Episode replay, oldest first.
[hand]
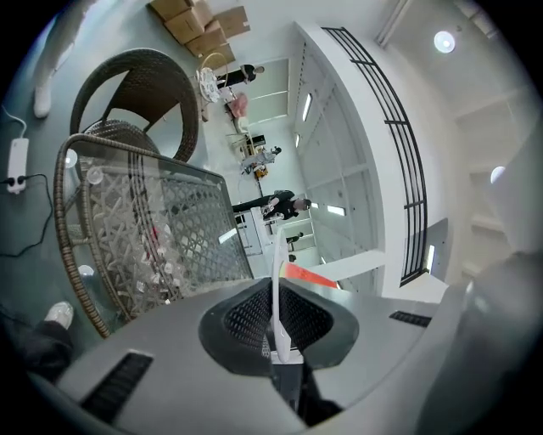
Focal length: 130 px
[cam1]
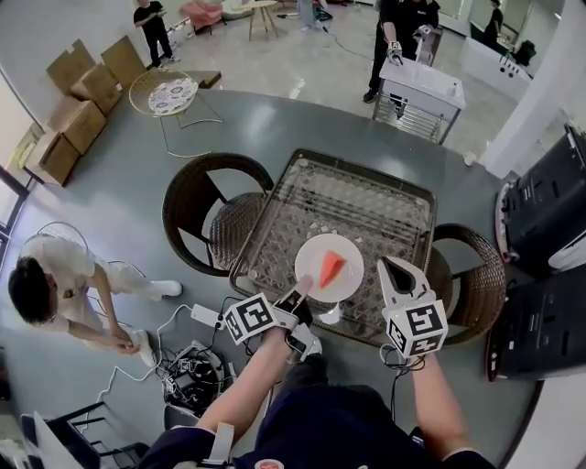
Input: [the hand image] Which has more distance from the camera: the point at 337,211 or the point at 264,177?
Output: point at 264,177
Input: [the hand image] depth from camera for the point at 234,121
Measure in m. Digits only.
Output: 4.04
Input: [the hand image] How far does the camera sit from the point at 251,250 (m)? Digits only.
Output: 1.78
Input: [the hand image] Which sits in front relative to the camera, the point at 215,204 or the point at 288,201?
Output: point at 215,204
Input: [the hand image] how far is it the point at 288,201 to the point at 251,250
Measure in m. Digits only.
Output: 0.98
